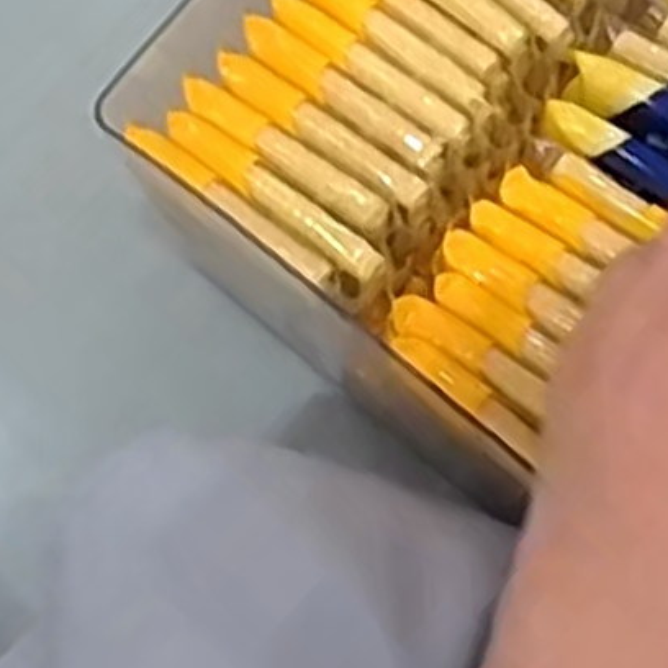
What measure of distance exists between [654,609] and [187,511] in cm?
16.6

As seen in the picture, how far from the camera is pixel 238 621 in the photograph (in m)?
0.38

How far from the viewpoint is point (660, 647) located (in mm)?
286

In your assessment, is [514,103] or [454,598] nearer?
[454,598]

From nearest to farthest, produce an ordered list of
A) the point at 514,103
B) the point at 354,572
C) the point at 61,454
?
the point at 354,572 < the point at 514,103 < the point at 61,454

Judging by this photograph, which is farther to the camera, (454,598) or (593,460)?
(454,598)

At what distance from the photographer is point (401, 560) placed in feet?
1.32

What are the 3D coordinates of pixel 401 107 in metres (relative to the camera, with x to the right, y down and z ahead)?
(0.024, -0.081, 0.442)

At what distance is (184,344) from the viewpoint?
57.4cm

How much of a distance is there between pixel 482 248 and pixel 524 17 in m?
0.09

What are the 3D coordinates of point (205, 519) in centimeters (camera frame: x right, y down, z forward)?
(-4.1, 5.9, 40.0)

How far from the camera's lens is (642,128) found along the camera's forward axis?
44.2 centimetres

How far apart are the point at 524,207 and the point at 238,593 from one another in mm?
163

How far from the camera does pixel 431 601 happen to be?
0.40 m

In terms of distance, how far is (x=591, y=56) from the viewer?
0.45 meters

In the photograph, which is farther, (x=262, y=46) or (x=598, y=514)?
(x=262, y=46)

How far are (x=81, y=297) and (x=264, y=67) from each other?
18.1 centimetres

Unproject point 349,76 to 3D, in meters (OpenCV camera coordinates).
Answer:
(0.006, -0.093, 0.445)

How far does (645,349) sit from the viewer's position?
31.3cm

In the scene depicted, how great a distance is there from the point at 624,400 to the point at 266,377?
28.2 centimetres

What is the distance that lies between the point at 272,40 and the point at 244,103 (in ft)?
0.09

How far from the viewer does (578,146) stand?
0.44 metres

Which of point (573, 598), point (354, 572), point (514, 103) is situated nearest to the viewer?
point (573, 598)
